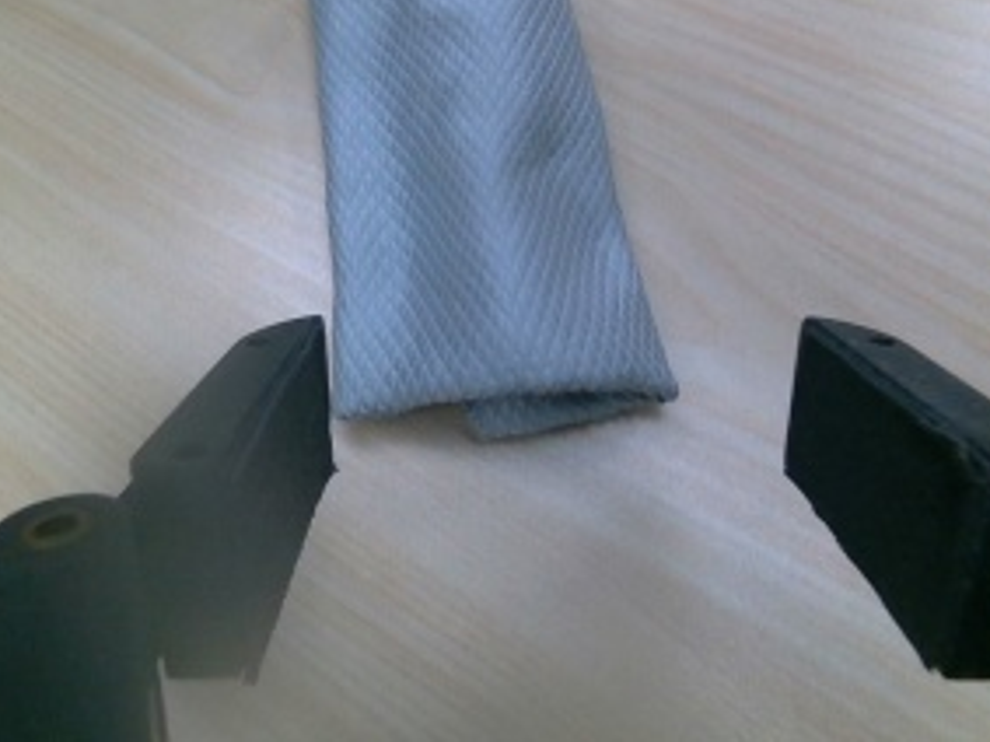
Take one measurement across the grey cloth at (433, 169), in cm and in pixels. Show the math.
Actual span: about 6.2 cm
Edge pixels: (331, 176), (606, 159)
Apparent span = sqrt((606 - 331)^2 + (176 - 159)^2) = 276 px
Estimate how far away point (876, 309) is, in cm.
16.8
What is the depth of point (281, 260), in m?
0.173
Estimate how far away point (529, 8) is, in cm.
16.8
